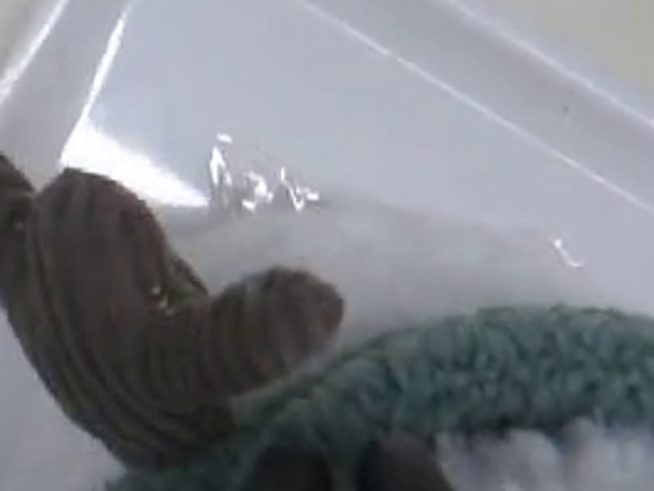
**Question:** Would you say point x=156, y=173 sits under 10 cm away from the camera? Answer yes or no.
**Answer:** No.

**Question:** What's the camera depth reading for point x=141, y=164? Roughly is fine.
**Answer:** Approximately 29 cm.

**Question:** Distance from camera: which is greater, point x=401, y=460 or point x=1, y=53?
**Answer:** Point x=1, y=53.

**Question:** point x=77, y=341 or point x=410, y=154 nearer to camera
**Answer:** Point x=77, y=341.

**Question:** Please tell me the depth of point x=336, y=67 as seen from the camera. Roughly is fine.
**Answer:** Approximately 29 cm.

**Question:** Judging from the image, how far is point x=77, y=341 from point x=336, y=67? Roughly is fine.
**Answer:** Approximately 15 cm.

